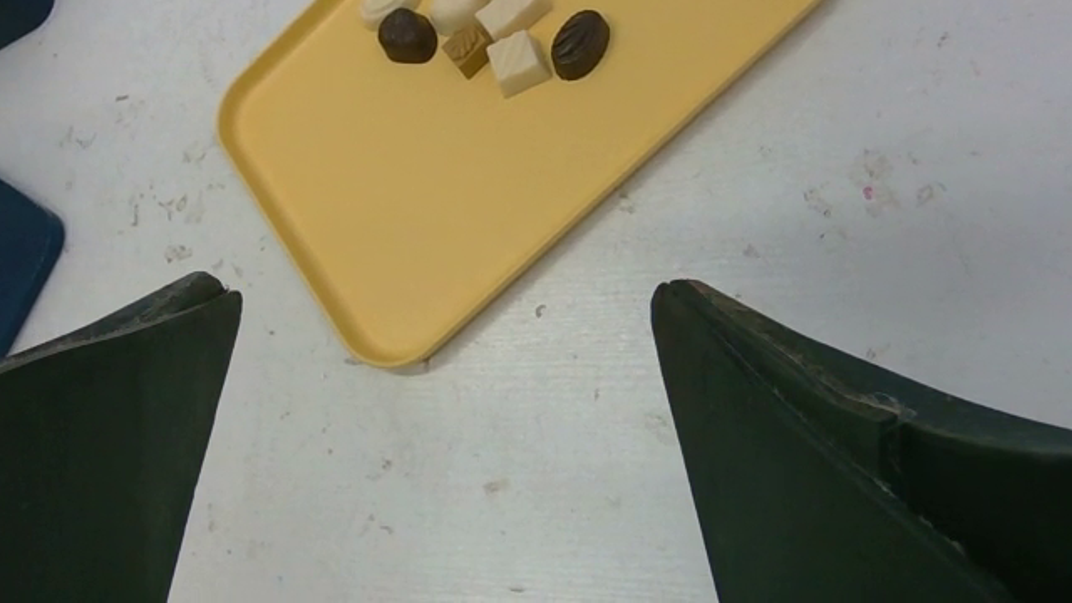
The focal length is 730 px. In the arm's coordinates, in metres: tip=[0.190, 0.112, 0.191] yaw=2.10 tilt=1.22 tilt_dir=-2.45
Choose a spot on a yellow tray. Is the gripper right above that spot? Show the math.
Yellow tray: at (422, 180)
Spot straight below the gripper: (626, 367)
Offset right in the image: about -0.100 m
Offset up in the image: about 0.102 m
Image right, in the arm's axes = (cos(yaw), sin(yaw)) = (cos(2.10), sin(2.10)) = (-0.505, 0.863)
Image up, in the arm's axes = (-sin(yaw), cos(yaw)) = (-0.863, -0.505)
Move = offset right * image right + offset up * image up = -0.100 * (-0.505, 0.863) + 0.102 * (-0.863, -0.505) = (-0.038, -0.138) m
New position = tip + move = (0.190, 0.112) + (-0.038, -0.138) = (0.152, -0.026) m
Distance to move = sqrt((-0.038)^2 + (-0.138)^2) = 0.143 m
Lined up (within 0.02 m)? 0.143 >= 0.02, so no
